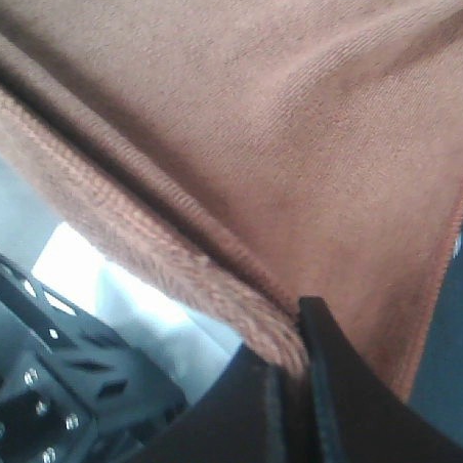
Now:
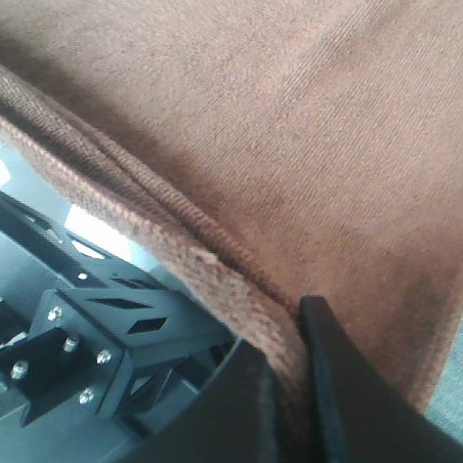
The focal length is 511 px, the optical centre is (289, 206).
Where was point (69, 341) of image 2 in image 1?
[41, 405]
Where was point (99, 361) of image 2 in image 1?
[68, 426]
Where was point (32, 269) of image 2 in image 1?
[6, 323]
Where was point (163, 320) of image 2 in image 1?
[124, 383]
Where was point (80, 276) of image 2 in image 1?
[52, 333]
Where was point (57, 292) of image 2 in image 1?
[34, 354]
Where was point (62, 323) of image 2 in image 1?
[38, 386]
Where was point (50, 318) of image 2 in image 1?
[26, 379]
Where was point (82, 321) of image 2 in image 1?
[56, 385]
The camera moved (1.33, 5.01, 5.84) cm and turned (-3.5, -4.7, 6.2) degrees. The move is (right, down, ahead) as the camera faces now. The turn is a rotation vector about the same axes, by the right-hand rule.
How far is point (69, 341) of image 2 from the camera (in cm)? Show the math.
Match in image 1: (41, 405)
Lens distortion: small
Corrected for the turn = (41, 405) rotated by (3.5, 4.7, -6.2) degrees = (115, 386)
Shift in x = 115 − 69 = 46 px
Pixels from centre = 115 − 289 = -174 px
Depth = (focal length × move right − pixels from centre × move ahead) / shift = (511 × 1.33 − (-174) × 5.84) / 46 = (679.63 − (-1016.16)) / 46 = 1695.79 / 46 = 36.9 cm
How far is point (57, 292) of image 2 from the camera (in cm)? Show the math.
Match in image 1: (34, 354)
Lens distortion: small
Corrected for the turn = (34, 354) rotated by (3.5, 4.7, -6.2) degrees = (103, 339)
Shift in y = 339 − 292 = 47 px
Pixels from centre = 339 − 206 = 133 px
Depth = (focal length × move down − pixels from centre × move ahead) / shift = (511 × 5.01 − 133 × 5.84) / 47 = (2560.11 − 776.72) / 47 = 1783.39 / 47 = 37.9 cm
